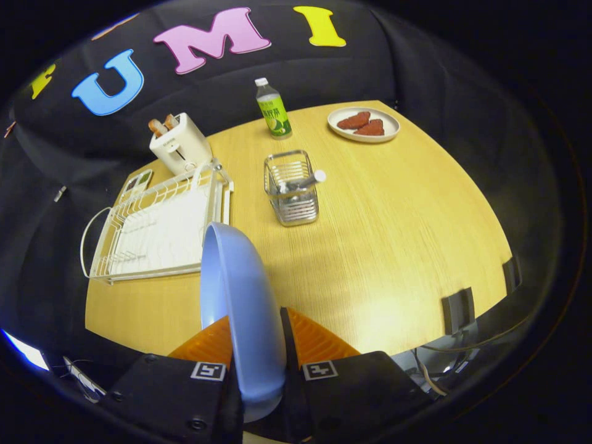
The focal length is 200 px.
what is distance of the dish rack near <156, 228> to the camera
[inches] Roughly is fine. Just the number. 16
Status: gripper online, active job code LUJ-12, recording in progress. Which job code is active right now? LUJ-12
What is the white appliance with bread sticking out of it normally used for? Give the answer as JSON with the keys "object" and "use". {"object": "toaster", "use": "toasting slices of bread"}
Of the point near <397, 246> and pixel <225, 213>, which sits deeper in the scene? pixel <225, 213>
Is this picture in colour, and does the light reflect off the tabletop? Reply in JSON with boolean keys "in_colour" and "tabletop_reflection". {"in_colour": true, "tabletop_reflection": true}
Which one's nearer, pixel <244, 300> or pixel <367, 217>? pixel <244, 300>
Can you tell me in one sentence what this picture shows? A gripper with orange fingers holds a light blue dish over a wooden table with a white dish rack, a toaster, a bottle, a metal basket and a plate of brown food-like items, in front of a black cloth with colourful letters.
